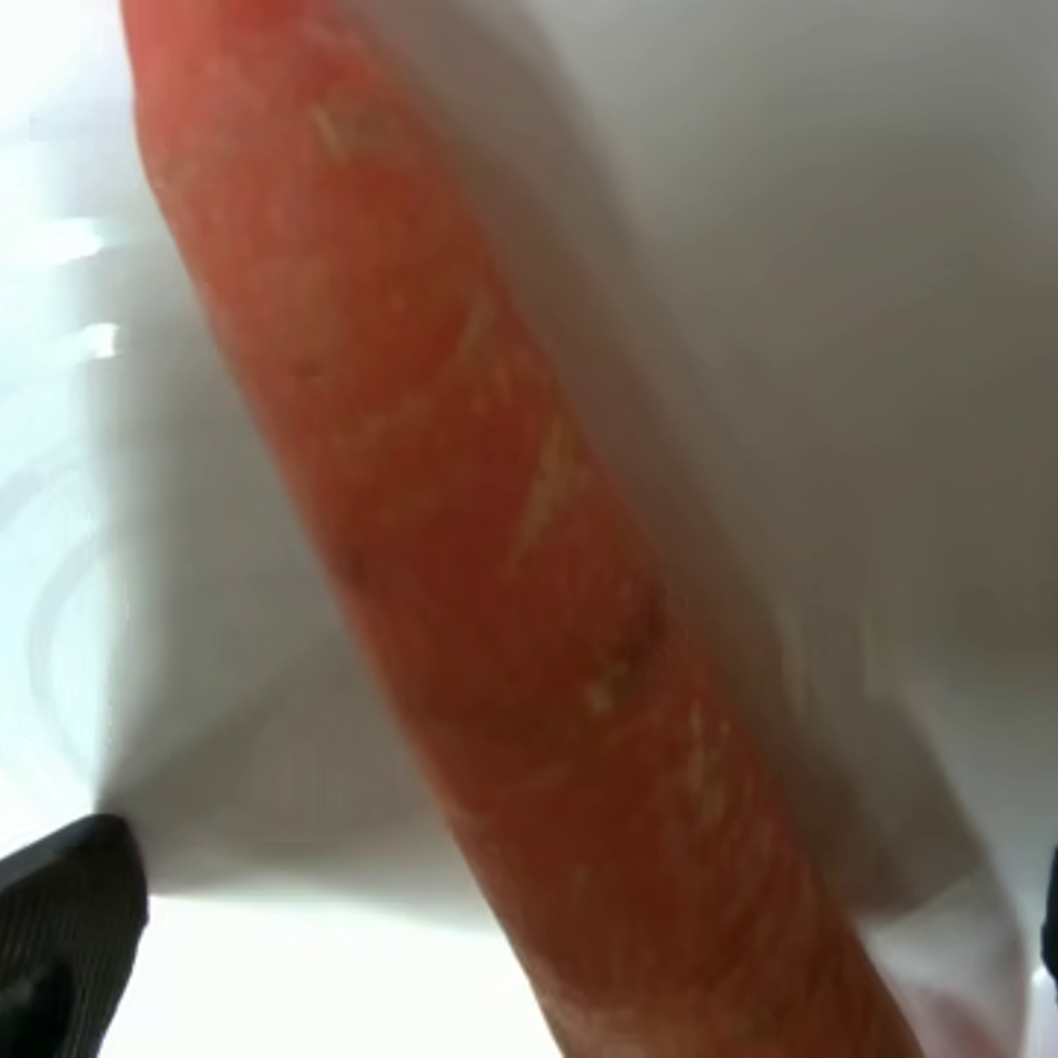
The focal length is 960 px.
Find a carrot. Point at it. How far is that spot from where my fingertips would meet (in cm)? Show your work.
Where the fingertips would meet: pixel (587, 870), depth ≈ 9.5 cm
Carrot: pixel (689, 950), depth ≈ 8.1 cm
Forward = object depth - fingertip depth = 8.1 - 9.5 = -1.4 cm
Right of the fingertips ≈ 0.9 cm
Down from the fingertips ≈ 0.2 cm
Distance = sqrt(forward^2 + right^2 + down^2) = sqrt((-1.4)^2 + 0.9^2 + 0.2^2) = 1.7 cm
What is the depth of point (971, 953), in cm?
9.8
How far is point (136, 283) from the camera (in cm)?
6.7
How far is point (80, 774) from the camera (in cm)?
9.0
